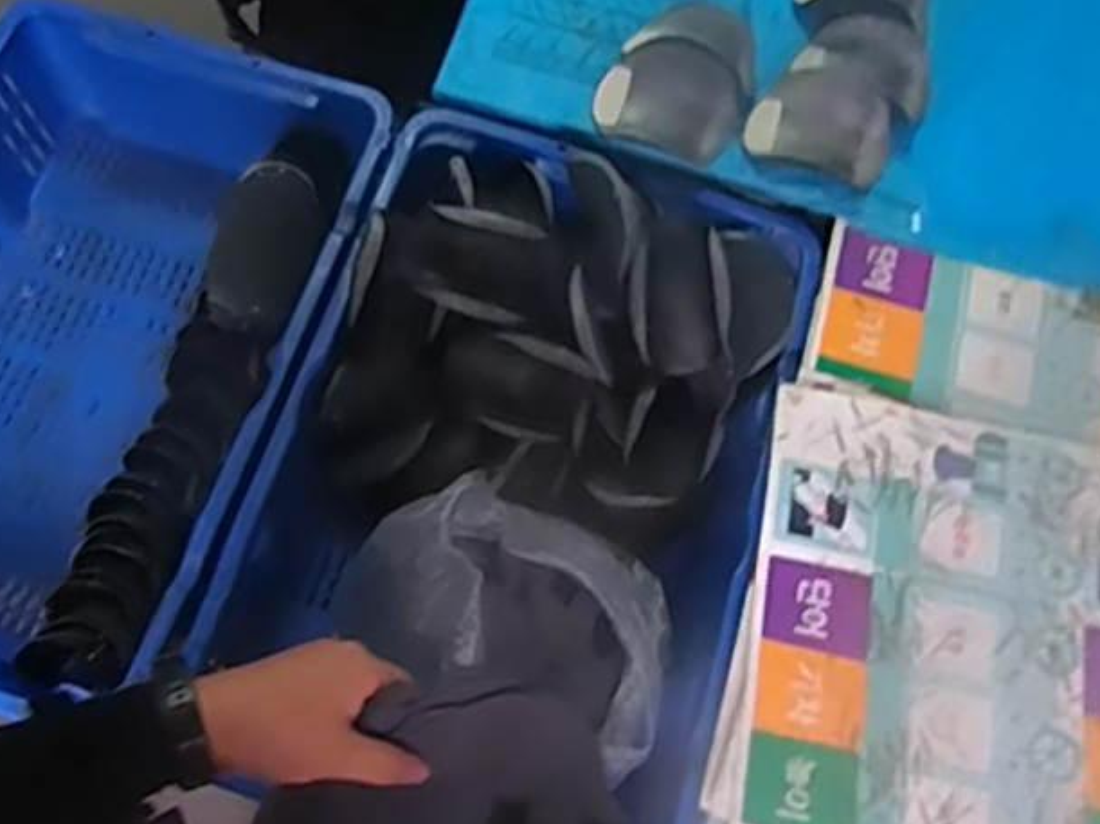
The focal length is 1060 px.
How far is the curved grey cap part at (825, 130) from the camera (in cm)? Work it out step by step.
Edge pixels: (750, 112), (889, 153)
True size ≈ 14.1 cm
Apparent size = √((889 − 750)² + (153 − 112)²) = 145 px
Distance from the camera = focal length × true size ÷ apparent size = 1060 × 14.1 ÷ 145 = 103.1 cm
